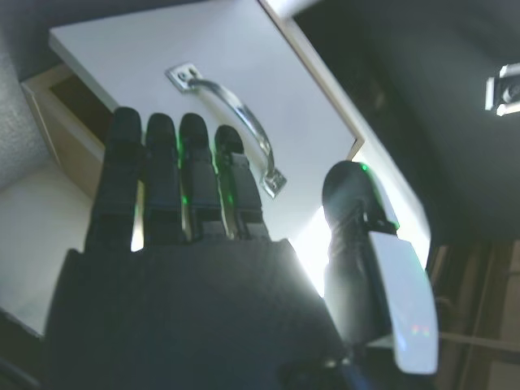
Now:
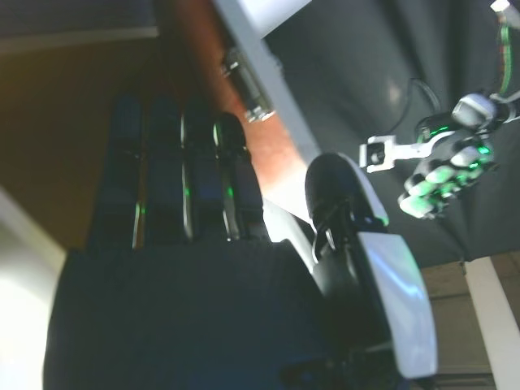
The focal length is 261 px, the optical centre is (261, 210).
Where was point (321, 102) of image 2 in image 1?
[439, 31]
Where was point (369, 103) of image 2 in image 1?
[510, 21]
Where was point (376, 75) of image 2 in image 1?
out of view
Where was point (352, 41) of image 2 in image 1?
out of view
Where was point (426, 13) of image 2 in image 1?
out of view
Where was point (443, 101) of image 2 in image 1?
out of view
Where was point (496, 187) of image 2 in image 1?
out of view
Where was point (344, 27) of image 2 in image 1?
out of view
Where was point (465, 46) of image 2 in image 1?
out of view
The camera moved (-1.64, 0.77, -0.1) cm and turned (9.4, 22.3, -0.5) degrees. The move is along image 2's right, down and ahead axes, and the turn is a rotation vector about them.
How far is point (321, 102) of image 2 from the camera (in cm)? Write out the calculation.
In image 1: (439, 31)
Lens distortion: too large to triangulate
Depth ≈ 78.1 cm
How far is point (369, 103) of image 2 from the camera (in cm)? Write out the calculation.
In image 1: (510, 21)
Lens distortion: too large to triangulate
Depth ≈ 74.7 cm
